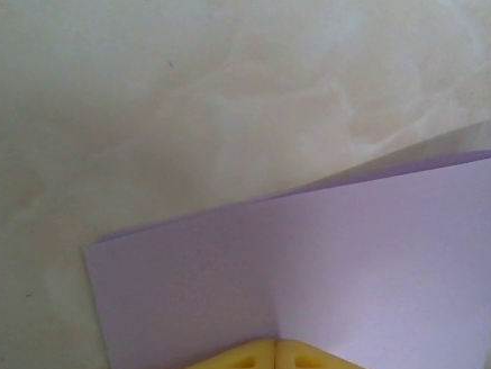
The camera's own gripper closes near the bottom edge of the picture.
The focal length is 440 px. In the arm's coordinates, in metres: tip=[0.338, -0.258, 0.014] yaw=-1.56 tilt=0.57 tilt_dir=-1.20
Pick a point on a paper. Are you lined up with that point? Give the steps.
Paper: pixel (373, 267)
Where the gripper would land: (272, 361)
Error right in the picture ≈ 0.024 m
Error up in the picture ≈ 0.019 m
Picture right, in the arm's axes = (cos(yaw), sin(yaw)) = (cos(-1.56), sin(-1.56)) = (0.011, -1.000)
Picture up, in the arm's axes = (-sin(yaw), cos(yaw)) = (1.000, 0.011)
Move = error right × picture right + error up × picture up = 0.024 × (0.011, -1.000) + 0.019 × (1.000, 0.011) = (0.019, -0.024) m
Target = tip + move = (0.338, -0.258) + (0.019, -0.024) = (0.357, -0.282) m
Distance to move = √(0.019² + (-0.024)²) = 0.031 m
Lined up (within 0.02 m)? 0.031 ≥ 0.02, so no
